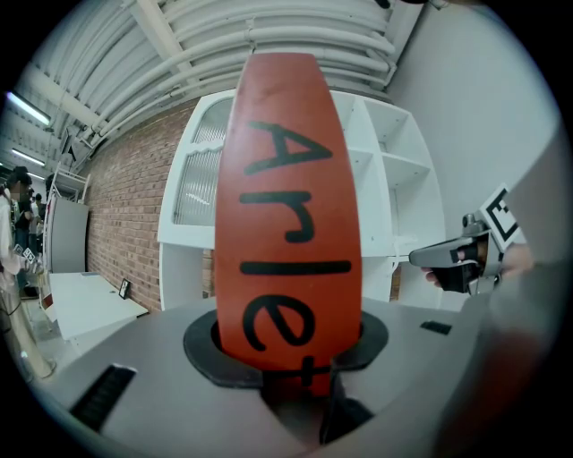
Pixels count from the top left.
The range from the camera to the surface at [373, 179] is 37.5 cm.
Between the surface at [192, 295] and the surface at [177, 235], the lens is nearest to the surface at [177, 235].
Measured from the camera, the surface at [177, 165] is 36.3 cm away.
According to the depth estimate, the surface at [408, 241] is 35.7 cm from the camera.
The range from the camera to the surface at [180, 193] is 35.7 cm.
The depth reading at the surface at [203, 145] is 36.8 cm.
